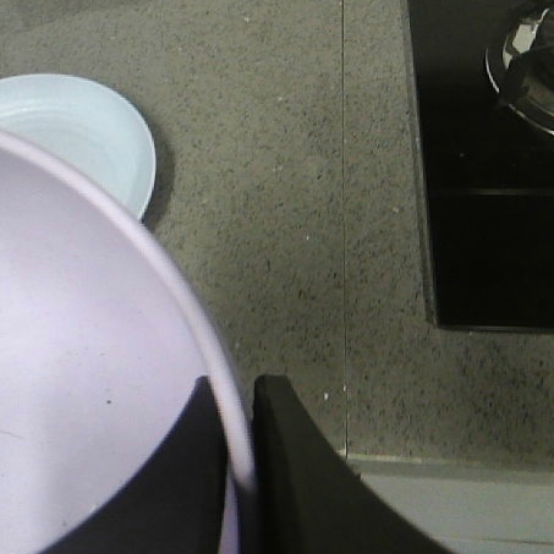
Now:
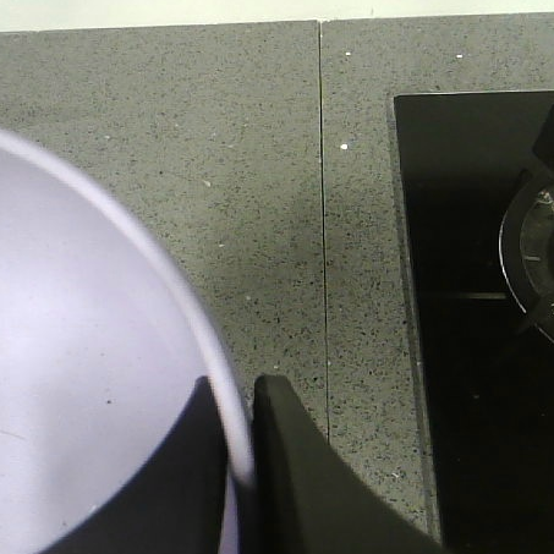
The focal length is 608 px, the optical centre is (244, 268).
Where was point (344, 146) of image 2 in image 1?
out of view
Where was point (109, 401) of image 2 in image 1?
moved
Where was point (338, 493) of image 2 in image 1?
on the gripper
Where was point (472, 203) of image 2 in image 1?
[466, 29]
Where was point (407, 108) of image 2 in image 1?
out of view
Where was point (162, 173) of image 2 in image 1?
[207, 15]
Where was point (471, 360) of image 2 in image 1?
[459, 133]
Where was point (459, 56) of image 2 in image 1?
out of view
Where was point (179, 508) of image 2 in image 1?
on the gripper
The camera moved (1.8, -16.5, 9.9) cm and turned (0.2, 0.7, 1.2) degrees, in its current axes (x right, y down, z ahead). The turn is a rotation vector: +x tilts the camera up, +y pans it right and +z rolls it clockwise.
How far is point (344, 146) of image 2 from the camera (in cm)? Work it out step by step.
In image 1: out of view, so can't triangulate
Estimated depth ≈ 49.1 cm
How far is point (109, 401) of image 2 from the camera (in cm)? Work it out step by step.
In image 1: it moved, so can't triangulate
Estimated depth ≈ 15.8 cm
